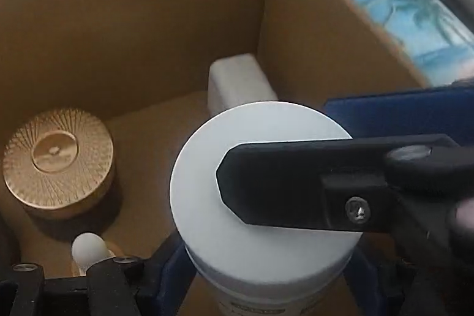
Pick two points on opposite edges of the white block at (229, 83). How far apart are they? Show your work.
True span ≈ 3.2 cm
Edge pixels: (207, 89), (266, 75)
Span in the image = √((266 − 207)² + (89 − 75)²) = 61 px
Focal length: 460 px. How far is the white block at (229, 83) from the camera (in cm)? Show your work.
Distance = focal length × true span / span in the image = 460 × 3.2 / 61 = 24.1 cm
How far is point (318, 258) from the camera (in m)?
0.100
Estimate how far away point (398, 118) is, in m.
0.131
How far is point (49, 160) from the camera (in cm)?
19.2
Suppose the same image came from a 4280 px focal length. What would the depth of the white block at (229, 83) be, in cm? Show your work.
Distance = focal length × true span / span in the image = 4280 × 3.2 / 61 = 224.5 cm
